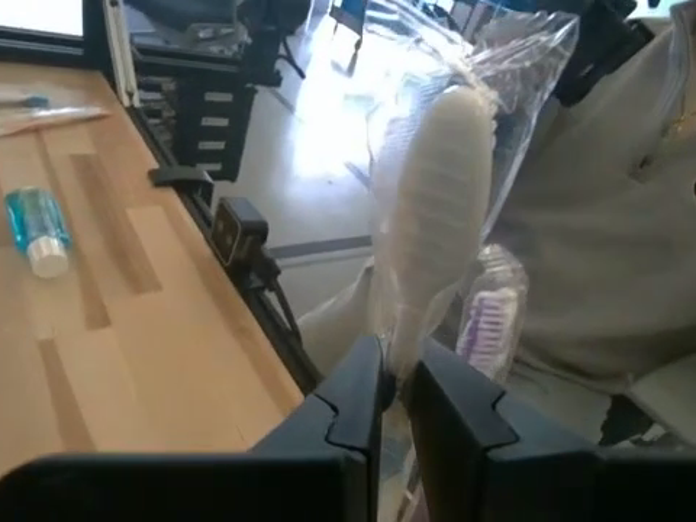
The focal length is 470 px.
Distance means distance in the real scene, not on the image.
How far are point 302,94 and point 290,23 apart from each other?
2703mm

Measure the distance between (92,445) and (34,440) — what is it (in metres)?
0.029

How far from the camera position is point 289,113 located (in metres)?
2.967

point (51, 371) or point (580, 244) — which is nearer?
point (51, 371)

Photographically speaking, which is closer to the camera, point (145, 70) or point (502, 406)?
point (502, 406)

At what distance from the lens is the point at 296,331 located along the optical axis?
0.369 metres

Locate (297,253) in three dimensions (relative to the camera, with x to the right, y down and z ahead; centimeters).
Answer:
(-19.6, -3.1, 185.3)

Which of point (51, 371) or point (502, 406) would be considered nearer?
point (502, 406)

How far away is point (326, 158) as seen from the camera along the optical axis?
2.628 meters

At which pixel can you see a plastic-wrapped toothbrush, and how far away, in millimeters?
(435,218), 77 millimeters

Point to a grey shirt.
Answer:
(672,218)

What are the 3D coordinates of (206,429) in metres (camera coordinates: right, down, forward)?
(-0.086, 0.103, 0.285)

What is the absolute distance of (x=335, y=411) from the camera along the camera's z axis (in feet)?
0.222

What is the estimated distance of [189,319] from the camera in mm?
348

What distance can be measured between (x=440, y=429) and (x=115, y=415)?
0.850 ft

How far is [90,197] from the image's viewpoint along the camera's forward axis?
0.424m

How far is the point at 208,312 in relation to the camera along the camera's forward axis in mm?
360

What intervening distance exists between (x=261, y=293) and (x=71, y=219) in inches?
6.76

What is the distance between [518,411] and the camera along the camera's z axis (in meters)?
0.068
